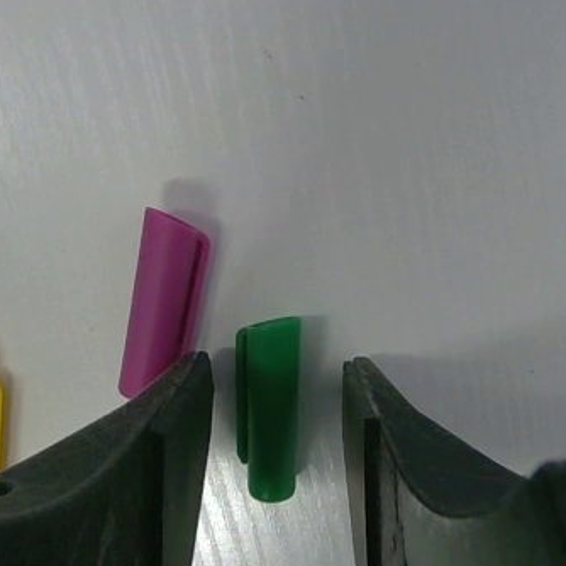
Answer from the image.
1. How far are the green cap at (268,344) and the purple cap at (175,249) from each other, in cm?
3 cm
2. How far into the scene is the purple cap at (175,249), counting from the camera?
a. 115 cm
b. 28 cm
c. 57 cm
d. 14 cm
d
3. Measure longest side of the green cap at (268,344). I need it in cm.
4 cm
